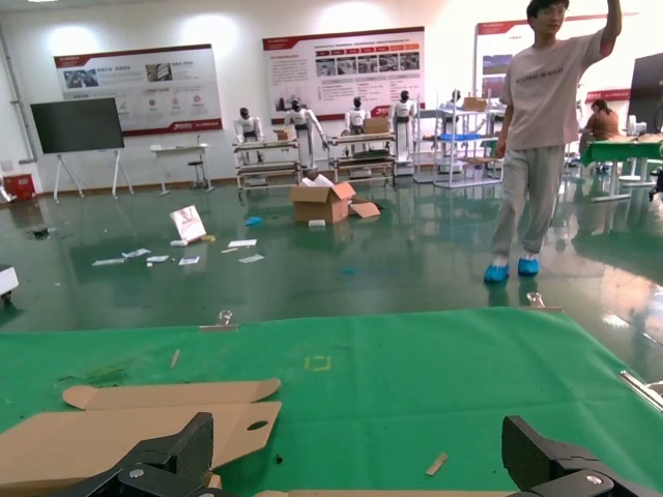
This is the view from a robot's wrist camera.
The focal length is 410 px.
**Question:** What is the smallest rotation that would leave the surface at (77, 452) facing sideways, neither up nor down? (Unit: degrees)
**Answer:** 75

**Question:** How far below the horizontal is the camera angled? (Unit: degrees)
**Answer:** 16

